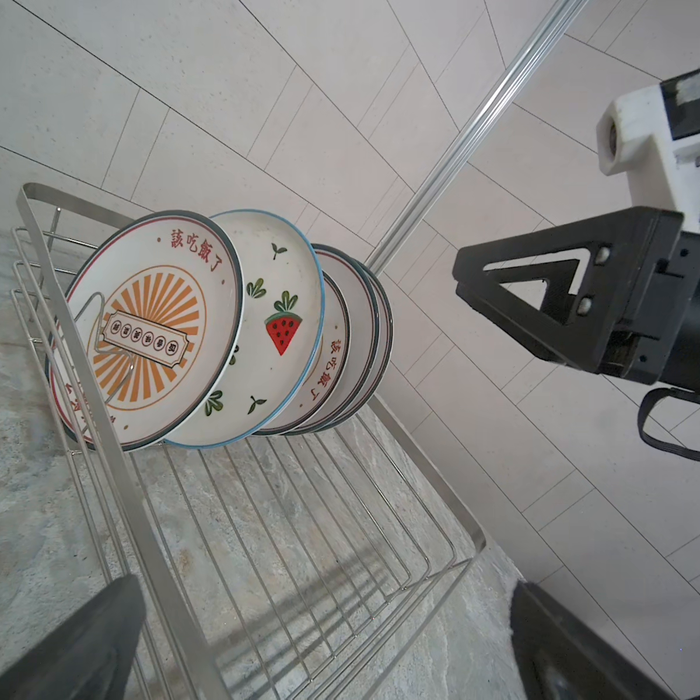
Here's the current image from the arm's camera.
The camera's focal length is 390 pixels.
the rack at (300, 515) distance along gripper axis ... 24.2 centimetres.
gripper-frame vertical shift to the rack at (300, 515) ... Down by 21.9 centimetres.
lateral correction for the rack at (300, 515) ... Left.
